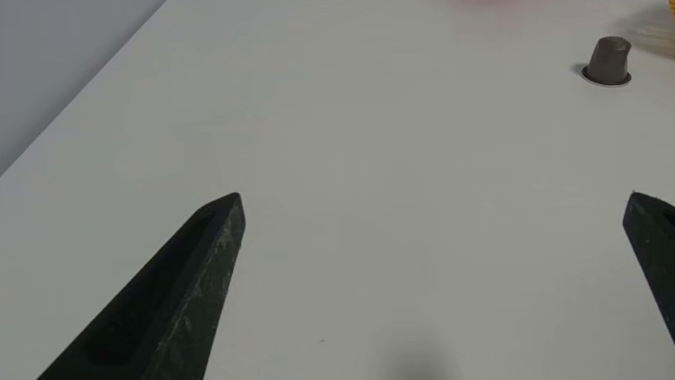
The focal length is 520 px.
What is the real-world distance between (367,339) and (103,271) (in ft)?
0.445

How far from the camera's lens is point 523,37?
17.28 inches

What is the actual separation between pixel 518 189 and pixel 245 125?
0.597ft

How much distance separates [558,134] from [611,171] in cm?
4.5

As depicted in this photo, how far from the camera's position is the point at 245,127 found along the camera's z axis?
0.355m

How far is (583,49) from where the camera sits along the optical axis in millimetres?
414

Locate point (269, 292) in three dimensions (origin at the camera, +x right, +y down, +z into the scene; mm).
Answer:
(-30, 47, 240)

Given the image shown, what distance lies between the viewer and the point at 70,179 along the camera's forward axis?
12.74 inches

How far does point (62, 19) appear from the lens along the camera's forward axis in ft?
1.358

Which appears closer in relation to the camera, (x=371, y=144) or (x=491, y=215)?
(x=491, y=215)

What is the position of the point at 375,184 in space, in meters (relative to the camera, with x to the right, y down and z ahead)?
(0.022, -0.003, 0.294)

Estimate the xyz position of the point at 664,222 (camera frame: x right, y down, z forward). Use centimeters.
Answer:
(6.8, 0.7, 10.2)

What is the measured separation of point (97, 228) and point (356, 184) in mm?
139

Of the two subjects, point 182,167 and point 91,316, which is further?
point 182,167

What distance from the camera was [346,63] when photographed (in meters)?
0.420

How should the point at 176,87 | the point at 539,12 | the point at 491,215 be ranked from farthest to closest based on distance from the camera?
the point at 539,12 > the point at 176,87 > the point at 491,215

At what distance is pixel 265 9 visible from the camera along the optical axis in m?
0.523

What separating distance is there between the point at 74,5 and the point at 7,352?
294 millimetres

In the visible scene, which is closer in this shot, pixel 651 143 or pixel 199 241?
pixel 199 241

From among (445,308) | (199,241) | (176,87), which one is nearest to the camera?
(199,241)

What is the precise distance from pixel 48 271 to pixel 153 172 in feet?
0.272

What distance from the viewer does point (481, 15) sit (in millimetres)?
483

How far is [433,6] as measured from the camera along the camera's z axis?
1.662 ft
